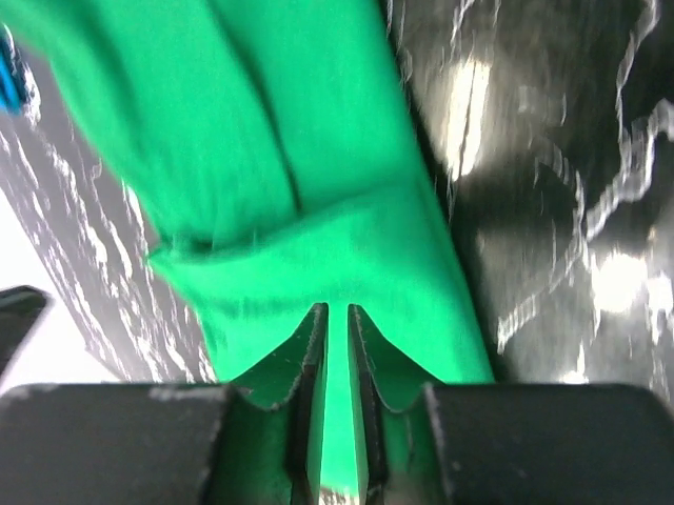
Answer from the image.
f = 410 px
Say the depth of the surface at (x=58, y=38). Seen from the camera, the surface at (x=58, y=38) lies at a depth of 7.9 inches.
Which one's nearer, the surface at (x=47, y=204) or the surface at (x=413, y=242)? For the surface at (x=47, y=204) versus the surface at (x=413, y=242), closer to the camera is the surface at (x=413, y=242).
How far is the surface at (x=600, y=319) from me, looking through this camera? Measured from the camera, the surface at (x=600, y=319) is 5.4 inches away.
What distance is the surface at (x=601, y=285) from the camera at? The picture puts the surface at (x=601, y=285) at a depth of 5.1 inches.
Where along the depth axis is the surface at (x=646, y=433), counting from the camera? The surface at (x=646, y=433) lies at roughly 1.2 inches from the camera.
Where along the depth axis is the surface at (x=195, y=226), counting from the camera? The surface at (x=195, y=226) lies at roughly 9.0 inches from the camera.
